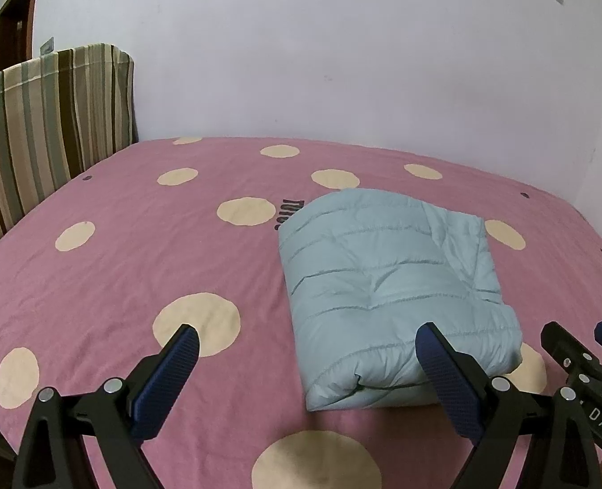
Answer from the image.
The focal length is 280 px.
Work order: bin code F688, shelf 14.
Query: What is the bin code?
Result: The bin code is F688.
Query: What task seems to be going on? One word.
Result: Folding
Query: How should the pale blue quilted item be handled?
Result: Grip the fabric edge gently
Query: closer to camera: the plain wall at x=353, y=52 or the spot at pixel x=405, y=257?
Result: the spot at pixel x=405, y=257
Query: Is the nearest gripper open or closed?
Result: It is open
